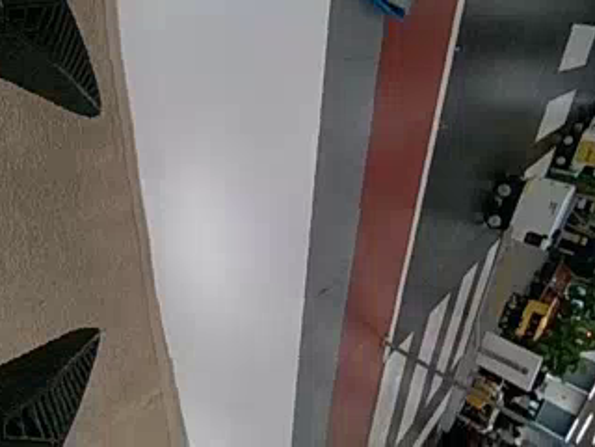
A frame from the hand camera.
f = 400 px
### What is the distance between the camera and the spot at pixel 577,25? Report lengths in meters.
5.495m

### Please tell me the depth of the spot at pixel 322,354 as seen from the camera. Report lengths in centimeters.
266.1cm

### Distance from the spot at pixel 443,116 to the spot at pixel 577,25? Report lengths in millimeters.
4044mm

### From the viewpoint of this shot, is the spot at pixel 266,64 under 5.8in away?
no

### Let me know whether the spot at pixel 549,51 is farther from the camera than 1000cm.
no

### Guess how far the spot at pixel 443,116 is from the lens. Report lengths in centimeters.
295.2cm

